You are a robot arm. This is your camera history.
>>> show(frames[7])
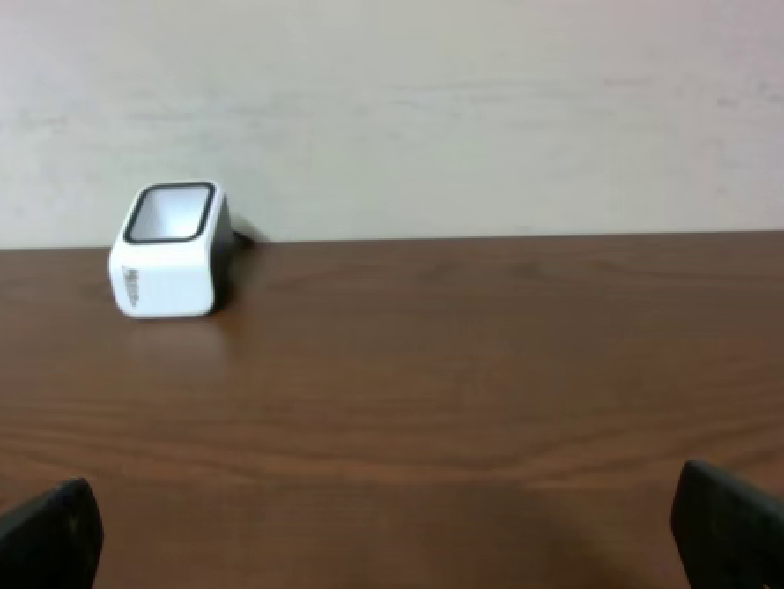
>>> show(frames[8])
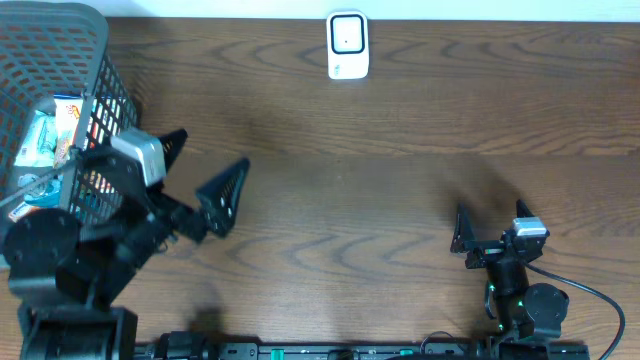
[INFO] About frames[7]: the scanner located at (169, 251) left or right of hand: Left.
